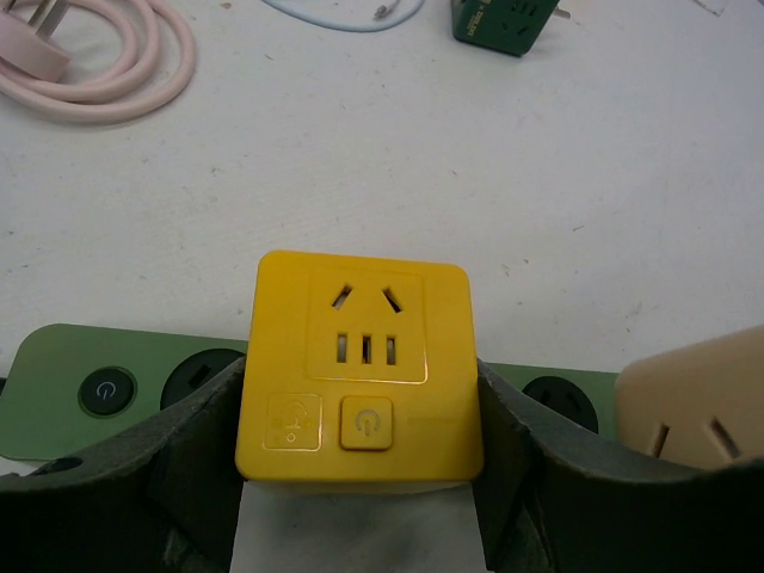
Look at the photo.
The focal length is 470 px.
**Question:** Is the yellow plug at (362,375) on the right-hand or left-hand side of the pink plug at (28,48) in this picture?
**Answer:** right

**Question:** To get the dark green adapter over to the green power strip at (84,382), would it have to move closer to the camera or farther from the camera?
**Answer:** closer

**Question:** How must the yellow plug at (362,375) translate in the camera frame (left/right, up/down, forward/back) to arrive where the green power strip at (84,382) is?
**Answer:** 10.2 cm to the left; 1.2 cm down; 5.1 cm forward

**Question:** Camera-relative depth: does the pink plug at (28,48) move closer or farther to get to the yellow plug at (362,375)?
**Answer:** closer

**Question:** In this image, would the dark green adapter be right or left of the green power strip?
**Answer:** right

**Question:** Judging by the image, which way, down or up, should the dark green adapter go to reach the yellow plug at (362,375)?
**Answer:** down

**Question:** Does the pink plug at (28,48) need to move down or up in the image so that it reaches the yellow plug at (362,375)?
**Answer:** down

